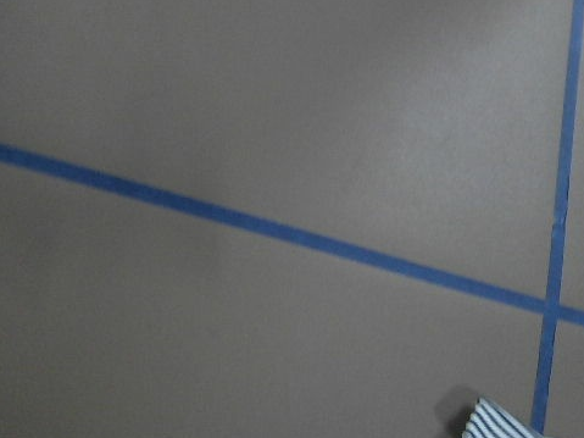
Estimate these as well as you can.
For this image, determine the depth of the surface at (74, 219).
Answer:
10.6 in.
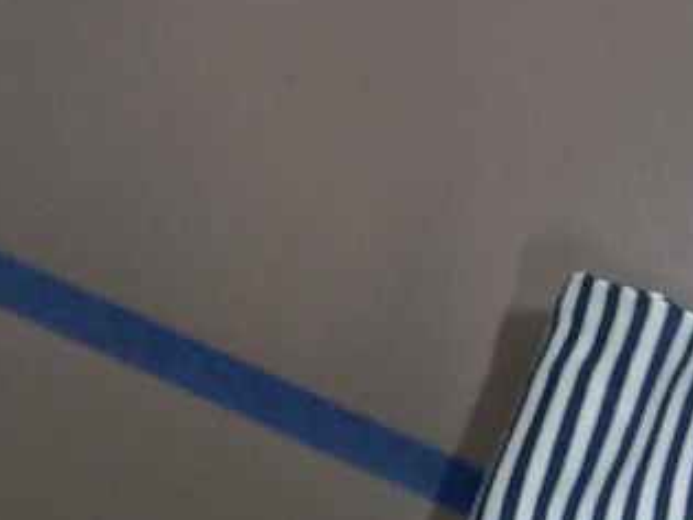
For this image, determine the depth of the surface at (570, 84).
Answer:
9.3 in.
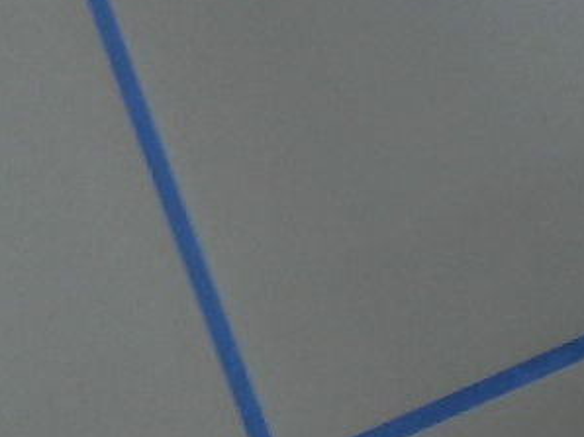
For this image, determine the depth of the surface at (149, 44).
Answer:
18.5 in.
